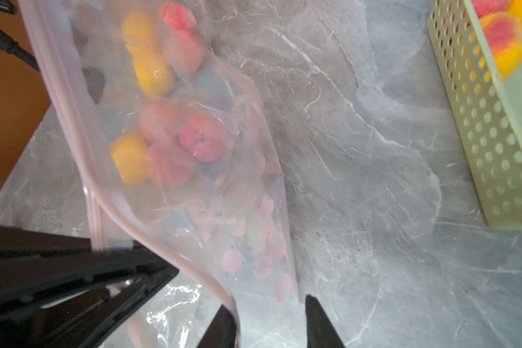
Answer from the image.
1. Where does the basket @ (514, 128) lie vertically with respect to the gripper's line of approach, according to the wrist camera? Give it in centimeters. Round it. Answer in JSON. Positive means down.
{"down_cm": -5}
2. Which gripper-frame move puts the fingers right at the peach @ (503, 30)? Give it in centimeters. Round it. Answer in JSON. Count right and down and forward as positive.
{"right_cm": 23, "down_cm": -12, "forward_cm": 20}
3. How far should the end effector advance along its axis to be level with the basket? Give it in centimeters. Round it. Answer in JSON.
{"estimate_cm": 11}
4. In this wrist-cam shot, is the basket on the left or the right side of the fingers? Answer in JSON.
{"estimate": "right"}
